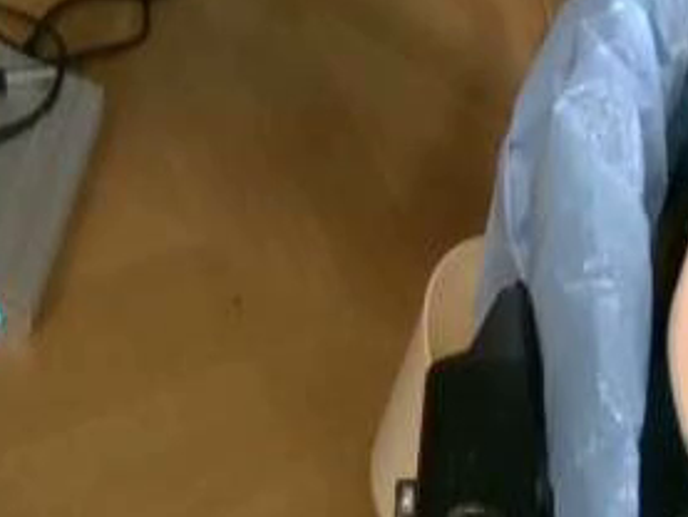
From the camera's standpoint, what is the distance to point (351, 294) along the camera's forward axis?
42.24 inches

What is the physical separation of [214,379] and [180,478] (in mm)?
102

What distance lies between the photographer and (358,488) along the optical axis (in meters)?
0.951

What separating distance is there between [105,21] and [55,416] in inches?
17.49

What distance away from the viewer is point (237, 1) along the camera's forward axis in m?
1.246

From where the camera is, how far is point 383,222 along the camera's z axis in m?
1.144

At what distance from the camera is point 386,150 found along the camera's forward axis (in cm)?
120.8

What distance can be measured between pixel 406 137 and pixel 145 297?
0.442 m

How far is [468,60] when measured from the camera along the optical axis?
135.4 centimetres

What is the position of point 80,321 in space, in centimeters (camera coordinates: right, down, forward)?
(-28.6, 5.5, 94.9)

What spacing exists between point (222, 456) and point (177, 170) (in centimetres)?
30.4

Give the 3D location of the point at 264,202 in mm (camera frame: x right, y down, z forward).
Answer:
(-99, -53, 1096)

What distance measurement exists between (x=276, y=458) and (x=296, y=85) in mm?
449

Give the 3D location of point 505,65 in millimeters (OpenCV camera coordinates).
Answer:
(280, -248, 1378)

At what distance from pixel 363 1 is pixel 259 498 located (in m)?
0.679

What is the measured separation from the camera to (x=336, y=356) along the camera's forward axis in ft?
3.355

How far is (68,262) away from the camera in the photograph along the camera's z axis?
3.205 feet

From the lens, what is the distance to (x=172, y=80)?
1.142 m

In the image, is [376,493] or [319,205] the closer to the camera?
[376,493]
